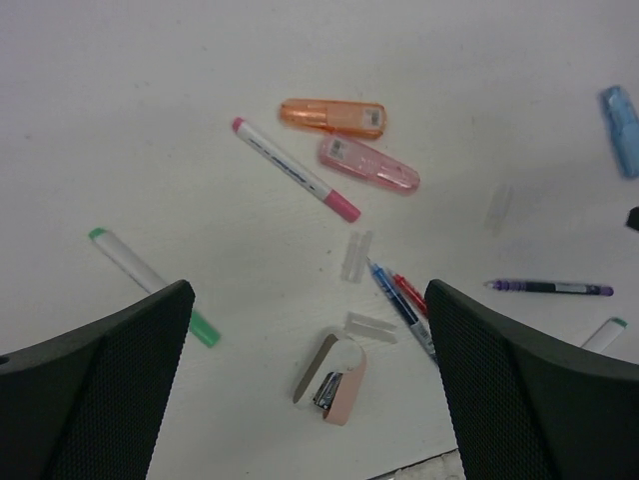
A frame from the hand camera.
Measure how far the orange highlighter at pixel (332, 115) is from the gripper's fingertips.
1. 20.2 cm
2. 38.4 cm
1
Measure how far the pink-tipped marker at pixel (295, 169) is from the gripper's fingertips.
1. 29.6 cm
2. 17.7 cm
2
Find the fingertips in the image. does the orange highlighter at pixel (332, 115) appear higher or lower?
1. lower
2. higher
2
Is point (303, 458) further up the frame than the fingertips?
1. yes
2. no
2
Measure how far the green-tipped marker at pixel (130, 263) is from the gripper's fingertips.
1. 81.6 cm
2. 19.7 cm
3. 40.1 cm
2
